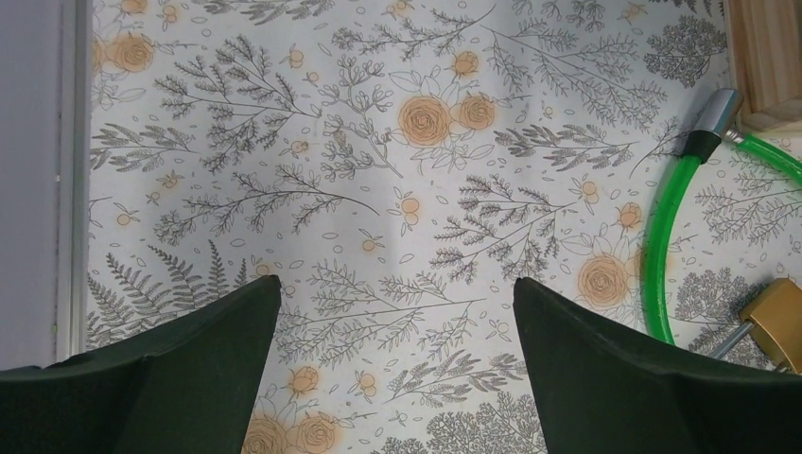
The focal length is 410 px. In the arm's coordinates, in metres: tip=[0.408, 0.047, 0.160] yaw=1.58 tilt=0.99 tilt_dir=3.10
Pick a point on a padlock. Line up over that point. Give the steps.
Padlock: at (770, 316)
Where the gripper would land: (383, 279)
Offset right in the picture ≈ 0.284 m
Offset up in the picture ≈ -0.026 m
Picture right, in the arm's axes = (cos(yaw), sin(yaw)) = (cos(1.58), sin(1.58)) = (-0.009, 1.000)
Picture up, in the arm's axes = (-sin(yaw), cos(yaw)) = (-1.000, -0.009)
Move = offset right × picture right + offset up × picture up = 0.284 × (-0.009, 1.000) + (-0.026) × (-1.000, -0.009) = (0.023, 0.284) m
Goal = tip + move = (0.408, 0.047) + (0.023, 0.284) = (0.431, 0.331) m
Length of the move = √(0.023² + 0.284²) = 0.285 m
Already lined up (within 0.02 m)? 0.285 ≥ 0.02, so no
